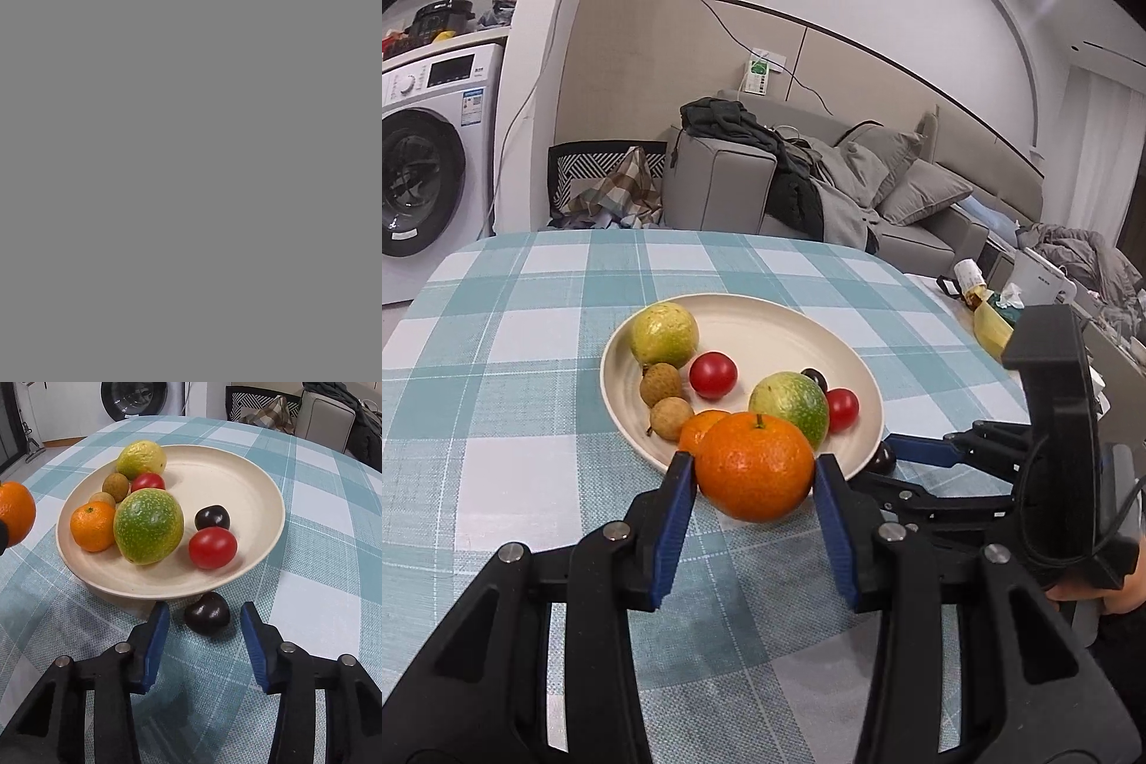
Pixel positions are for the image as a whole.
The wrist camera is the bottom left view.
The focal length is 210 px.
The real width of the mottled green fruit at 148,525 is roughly 5 centimeters.
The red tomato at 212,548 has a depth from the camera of 13 centimeters.
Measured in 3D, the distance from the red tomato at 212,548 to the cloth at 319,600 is 9 centimeters.
